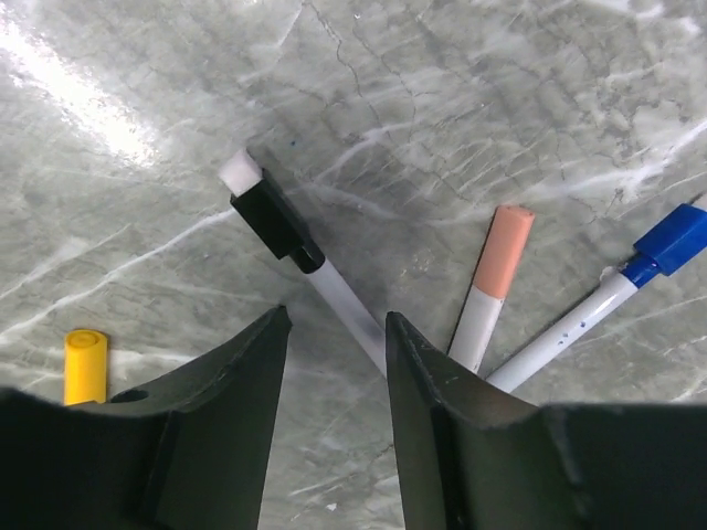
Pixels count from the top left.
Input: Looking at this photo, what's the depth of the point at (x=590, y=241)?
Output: 15.8 cm
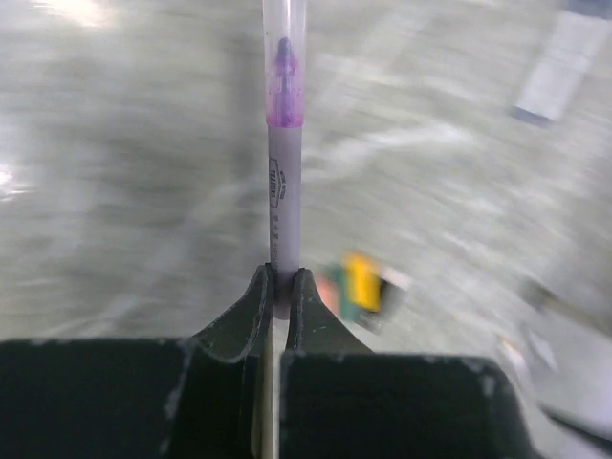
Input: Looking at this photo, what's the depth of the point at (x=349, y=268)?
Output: 21.4 cm
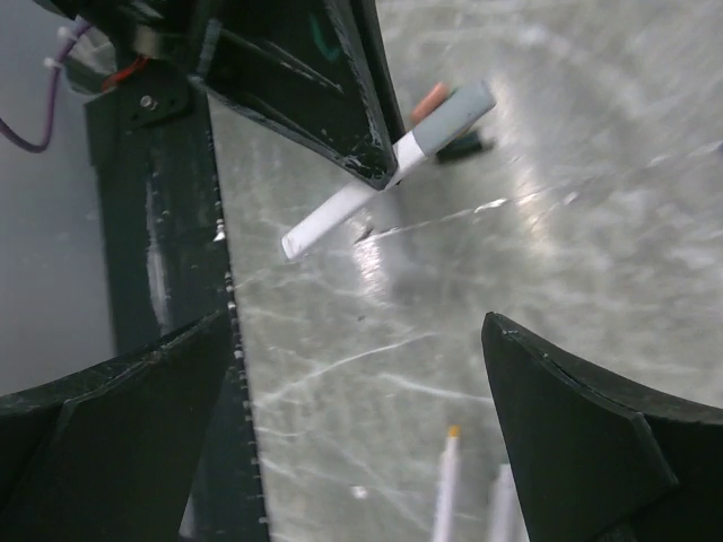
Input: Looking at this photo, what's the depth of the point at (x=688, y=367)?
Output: 26.1 cm
